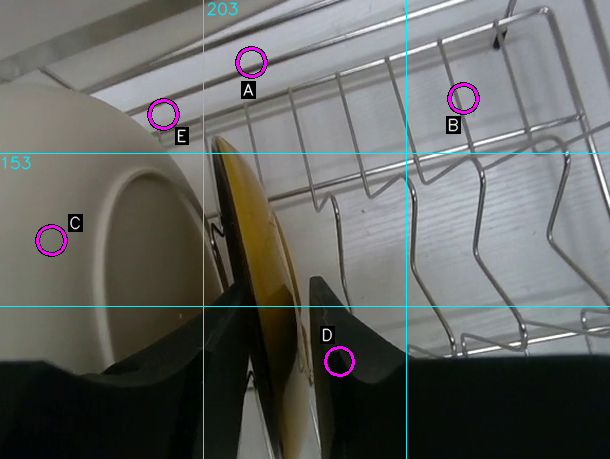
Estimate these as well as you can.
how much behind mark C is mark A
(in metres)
Approx. 0.190 m
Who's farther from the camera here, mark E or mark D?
Mark E
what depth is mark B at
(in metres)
Approx. 0.254 m
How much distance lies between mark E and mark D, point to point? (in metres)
Approx. 0.261 m
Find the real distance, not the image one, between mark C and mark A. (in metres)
Approx. 0.223 m
